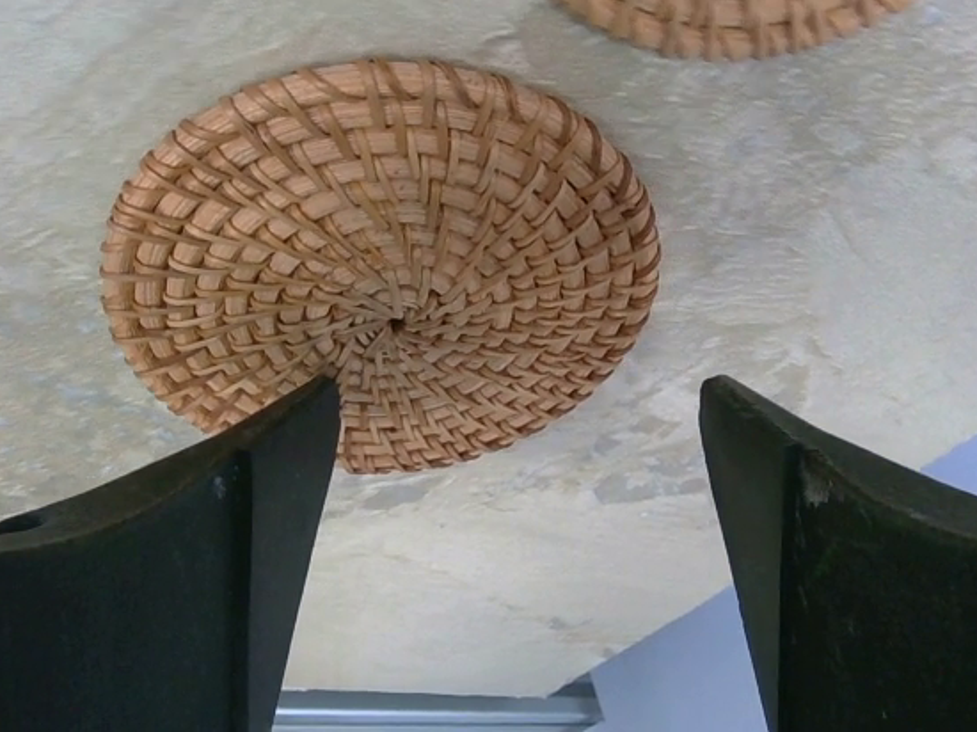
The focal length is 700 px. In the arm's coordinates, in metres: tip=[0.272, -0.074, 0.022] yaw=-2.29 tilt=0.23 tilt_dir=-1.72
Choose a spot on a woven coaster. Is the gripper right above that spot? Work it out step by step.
Woven coaster: at (416, 233)
Going straight down, the gripper lands at: (510, 364)
Offset right in the picture ≈ -0.017 m
Offset up in the picture ≈ 0.037 m
Picture right, in the arm's axes = (cos(yaw), sin(yaw)) = (cos(-2.29), sin(-2.29)) = (-0.659, -0.752)
Picture up, in the arm's axes = (-sin(yaw), cos(yaw)) = (0.752, -0.659)
Move = offset right × picture right + offset up × picture up = -0.017 × (-0.659, -0.752) + 0.037 × (0.752, -0.659) = (0.039, -0.012) m
Goal = tip + move = (0.272, -0.074) + (0.039, -0.012) = (0.311, -0.086) m
Distance to move = √(0.039² + (-0.012)²) = 0.041 m
Lined up (within 0.02 m)? 0.041 ≥ 0.02, so no
